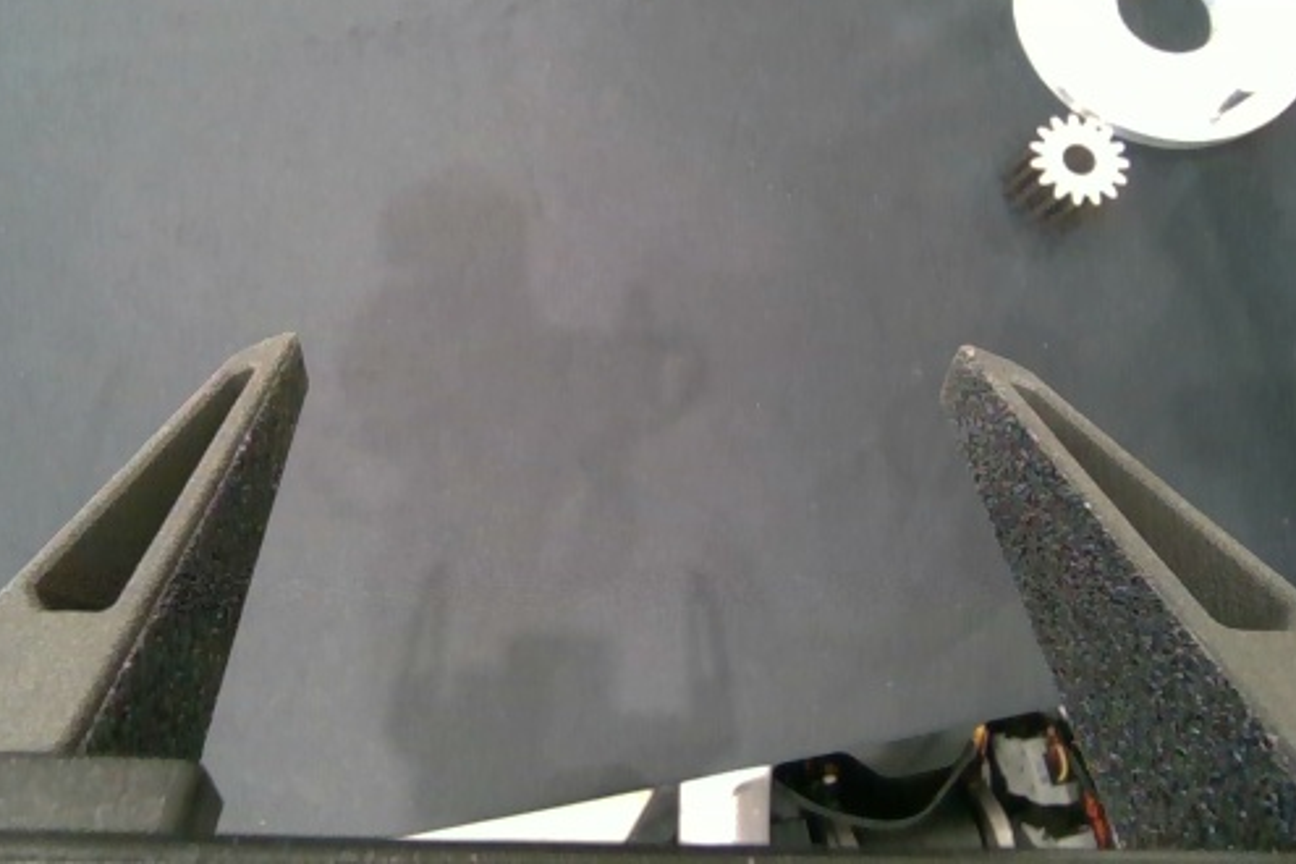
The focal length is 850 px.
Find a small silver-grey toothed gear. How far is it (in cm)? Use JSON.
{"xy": [1069, 171], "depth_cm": 36.2}
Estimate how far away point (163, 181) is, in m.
0.377
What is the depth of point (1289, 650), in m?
0.075
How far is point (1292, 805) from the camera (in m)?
0.066
